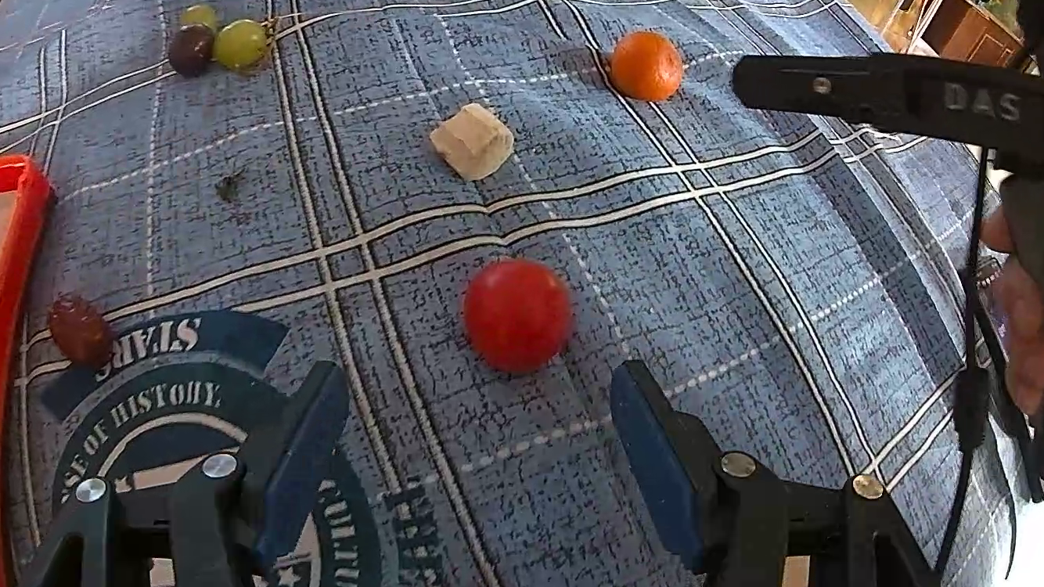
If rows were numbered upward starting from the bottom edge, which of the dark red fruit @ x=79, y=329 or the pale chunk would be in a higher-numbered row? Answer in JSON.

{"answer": "the pale chunk"}

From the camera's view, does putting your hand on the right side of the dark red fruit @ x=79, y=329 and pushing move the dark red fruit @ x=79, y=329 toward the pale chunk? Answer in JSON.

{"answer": "no"}

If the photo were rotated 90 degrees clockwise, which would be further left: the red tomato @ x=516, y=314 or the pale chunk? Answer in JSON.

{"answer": "the red tomato"}

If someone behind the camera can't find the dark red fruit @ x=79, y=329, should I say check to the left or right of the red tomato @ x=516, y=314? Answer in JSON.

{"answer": "left"}

